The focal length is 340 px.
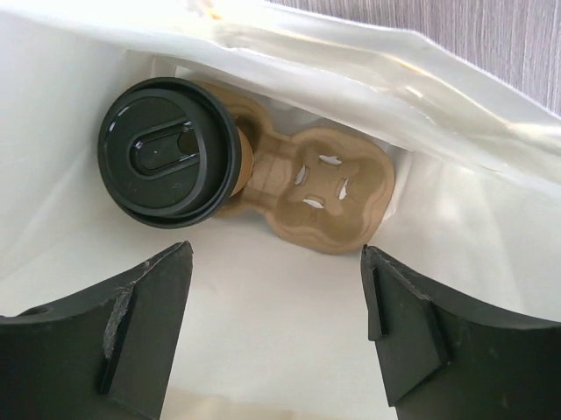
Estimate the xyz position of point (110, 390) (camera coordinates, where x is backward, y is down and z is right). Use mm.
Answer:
(-78, 42, -39)

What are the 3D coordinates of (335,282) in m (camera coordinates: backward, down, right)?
(-0.261, 0.055, 0.041)

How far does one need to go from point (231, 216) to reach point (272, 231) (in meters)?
0.039

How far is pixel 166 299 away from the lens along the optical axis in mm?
115

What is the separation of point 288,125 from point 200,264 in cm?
15.0

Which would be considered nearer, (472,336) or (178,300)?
(472,336)

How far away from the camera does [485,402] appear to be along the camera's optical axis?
2.49 inches

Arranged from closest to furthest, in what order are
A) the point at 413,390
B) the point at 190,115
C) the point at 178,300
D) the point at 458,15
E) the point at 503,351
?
the point at 503,351 < the point at 413,390 < the point at 178,300 < the point at 190,115 < the point at 458,15

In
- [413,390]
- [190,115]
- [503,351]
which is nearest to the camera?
[503,351]

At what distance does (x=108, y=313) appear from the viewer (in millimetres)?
77

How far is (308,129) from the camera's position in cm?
28.0

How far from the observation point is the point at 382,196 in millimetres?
296

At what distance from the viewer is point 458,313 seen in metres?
0.073

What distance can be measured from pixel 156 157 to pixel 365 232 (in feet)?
0.630

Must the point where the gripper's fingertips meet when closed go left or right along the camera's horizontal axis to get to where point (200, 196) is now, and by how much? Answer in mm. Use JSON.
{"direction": "left", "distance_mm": 43}

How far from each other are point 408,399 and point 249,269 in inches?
6.29

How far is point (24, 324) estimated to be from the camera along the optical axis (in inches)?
2.08

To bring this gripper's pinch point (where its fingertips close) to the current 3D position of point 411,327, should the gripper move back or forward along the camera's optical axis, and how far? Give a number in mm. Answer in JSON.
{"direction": "back", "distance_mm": 58}

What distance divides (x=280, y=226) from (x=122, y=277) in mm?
208

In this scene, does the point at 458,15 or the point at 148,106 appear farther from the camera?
the point at 458,15

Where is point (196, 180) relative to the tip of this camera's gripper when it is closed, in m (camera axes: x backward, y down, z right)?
(-0.040, -0.034, -0.044)

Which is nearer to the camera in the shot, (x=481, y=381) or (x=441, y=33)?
(x=481, y=381)

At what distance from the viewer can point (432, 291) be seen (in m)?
0.091

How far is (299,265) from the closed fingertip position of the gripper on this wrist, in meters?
0.126

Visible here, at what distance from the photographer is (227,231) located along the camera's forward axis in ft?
0.930

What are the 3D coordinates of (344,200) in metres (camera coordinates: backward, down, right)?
(-0.341, -0.009, 0.062)
